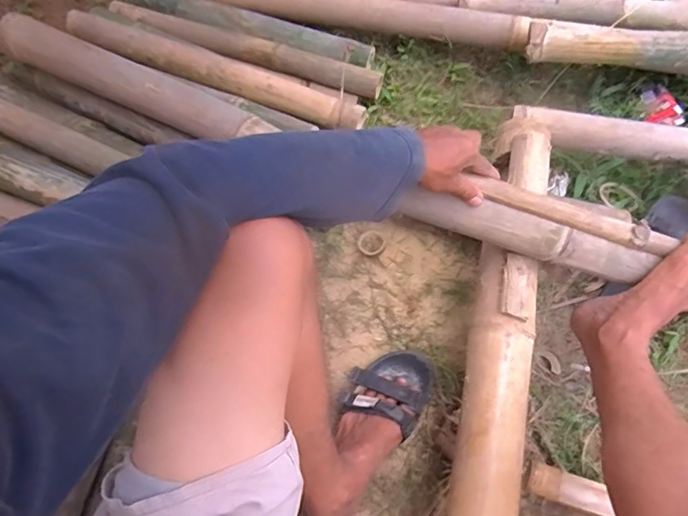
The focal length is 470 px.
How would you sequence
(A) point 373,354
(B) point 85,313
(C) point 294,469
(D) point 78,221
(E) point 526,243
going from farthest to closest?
(A) point 373,354
(E) point 526,243
(C) point 294,469
(D) point 78,221
(B) point 85,313

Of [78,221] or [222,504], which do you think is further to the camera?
[222,504]

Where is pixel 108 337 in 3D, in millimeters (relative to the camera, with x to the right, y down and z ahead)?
(-127, 43, 268)

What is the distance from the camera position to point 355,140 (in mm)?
470

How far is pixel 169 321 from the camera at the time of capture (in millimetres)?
314

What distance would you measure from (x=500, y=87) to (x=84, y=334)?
1062 millimetres

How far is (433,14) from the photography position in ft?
3.415

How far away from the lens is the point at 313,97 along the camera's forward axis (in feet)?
3.076

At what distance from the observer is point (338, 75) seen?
1004 mm

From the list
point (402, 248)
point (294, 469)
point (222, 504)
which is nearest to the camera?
point (222, 504)

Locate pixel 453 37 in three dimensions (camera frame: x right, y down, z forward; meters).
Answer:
(0.247, -0.490, 1.053)

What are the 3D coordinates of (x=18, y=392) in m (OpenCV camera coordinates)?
(-0.140, 0.058, 0.216)

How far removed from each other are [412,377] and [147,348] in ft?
1.770

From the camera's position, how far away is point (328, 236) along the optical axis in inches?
36.37

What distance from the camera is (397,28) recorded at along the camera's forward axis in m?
1.081

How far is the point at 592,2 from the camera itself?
1.028 m

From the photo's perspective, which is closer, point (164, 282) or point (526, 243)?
point (164, 282)

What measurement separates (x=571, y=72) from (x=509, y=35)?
0.173 m

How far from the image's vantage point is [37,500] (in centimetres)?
26.1

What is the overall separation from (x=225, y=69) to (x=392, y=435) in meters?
0.759

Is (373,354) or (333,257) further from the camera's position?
(333,257)

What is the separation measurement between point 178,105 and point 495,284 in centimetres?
65.0

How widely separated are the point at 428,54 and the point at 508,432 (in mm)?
860
